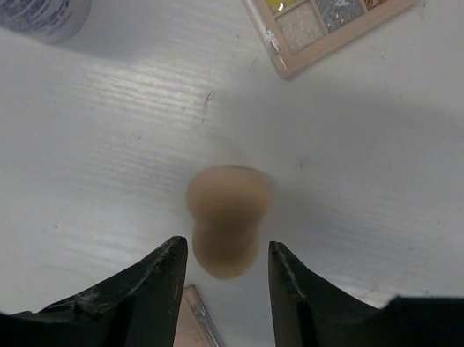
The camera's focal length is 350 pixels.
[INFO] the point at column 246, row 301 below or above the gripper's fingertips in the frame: below
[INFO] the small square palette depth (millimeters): 157
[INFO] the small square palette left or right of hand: right
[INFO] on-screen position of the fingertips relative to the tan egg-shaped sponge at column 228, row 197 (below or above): below
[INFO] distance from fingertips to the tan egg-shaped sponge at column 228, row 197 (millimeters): 22
